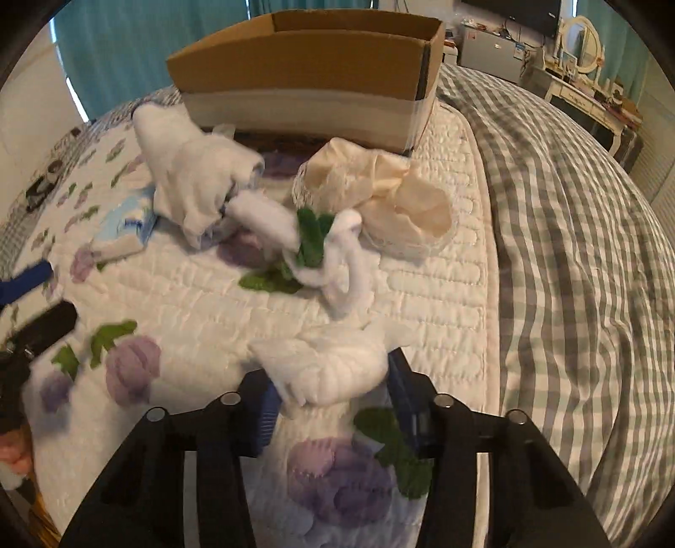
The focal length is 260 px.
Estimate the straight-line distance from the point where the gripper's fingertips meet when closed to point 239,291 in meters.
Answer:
0.067

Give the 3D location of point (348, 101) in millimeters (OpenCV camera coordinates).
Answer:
(8, -118, 140)

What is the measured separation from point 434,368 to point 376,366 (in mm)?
36

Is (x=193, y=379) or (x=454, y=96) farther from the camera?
(x=454, y=96)

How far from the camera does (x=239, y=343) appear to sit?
0.127 m

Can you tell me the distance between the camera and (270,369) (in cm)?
9.8

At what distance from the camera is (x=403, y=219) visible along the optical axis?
137mm

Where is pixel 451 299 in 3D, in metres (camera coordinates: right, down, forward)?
(0.065, 0.009, 0.136)

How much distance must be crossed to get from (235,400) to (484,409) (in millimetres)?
111

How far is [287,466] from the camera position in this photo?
0.090m

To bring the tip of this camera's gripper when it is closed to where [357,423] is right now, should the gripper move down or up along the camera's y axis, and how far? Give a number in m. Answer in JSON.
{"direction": "down", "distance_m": 0.025}

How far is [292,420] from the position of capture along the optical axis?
103 millimetres

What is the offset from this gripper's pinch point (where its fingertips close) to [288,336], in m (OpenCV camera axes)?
(-0.025, -0.009, 0.000)

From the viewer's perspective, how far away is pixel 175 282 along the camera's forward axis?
0.477 feet

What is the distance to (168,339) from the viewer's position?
0.124 m

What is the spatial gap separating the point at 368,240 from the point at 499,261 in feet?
0.289

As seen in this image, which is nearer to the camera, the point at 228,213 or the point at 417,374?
the point at 417,374

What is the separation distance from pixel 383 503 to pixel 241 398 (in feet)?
0.244

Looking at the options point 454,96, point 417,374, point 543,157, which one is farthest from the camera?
point 454,96

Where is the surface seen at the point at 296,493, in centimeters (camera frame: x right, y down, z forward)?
(-1.7, 8.9, 8.2)

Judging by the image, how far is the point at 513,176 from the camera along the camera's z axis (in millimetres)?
159

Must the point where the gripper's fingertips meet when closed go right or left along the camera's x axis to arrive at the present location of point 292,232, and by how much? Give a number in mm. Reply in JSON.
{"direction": "left", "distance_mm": 23}

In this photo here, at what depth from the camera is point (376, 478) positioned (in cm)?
8.6

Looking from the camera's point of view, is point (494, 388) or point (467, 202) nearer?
point (494, 388)

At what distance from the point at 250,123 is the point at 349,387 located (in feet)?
0.668

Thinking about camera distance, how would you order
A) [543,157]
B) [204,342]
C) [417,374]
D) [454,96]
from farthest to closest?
[454,96]
[543,157]
[204,342]
[417,374]

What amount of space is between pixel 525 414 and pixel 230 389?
4.91 inches
